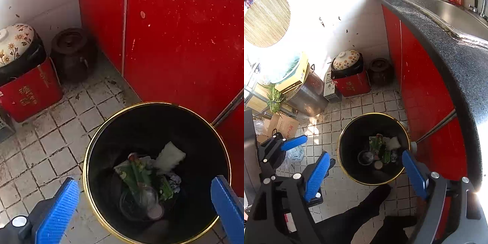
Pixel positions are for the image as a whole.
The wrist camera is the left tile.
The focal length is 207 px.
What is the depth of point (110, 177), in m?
0.485
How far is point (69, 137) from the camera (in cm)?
84.3
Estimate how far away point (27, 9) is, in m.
0.667
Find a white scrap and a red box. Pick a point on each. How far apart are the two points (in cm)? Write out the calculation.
White scrap: at (170, 156), depth ≈ 47.0 cm
Red box: at (27, 95), depth ≈ 73.1 cm
Offset in the image plane ≈ 56.1 cm
Depth offset = 73.1 - 47.0 = 26.1 cm
Straight-line distance = sqrt(offset in the image plane^2 + depth offset^2) = sqrt(56.1^2 + 26.1^2) = 61.9 cm
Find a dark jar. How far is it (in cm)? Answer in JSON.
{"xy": [73, 55], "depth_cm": 78.6}
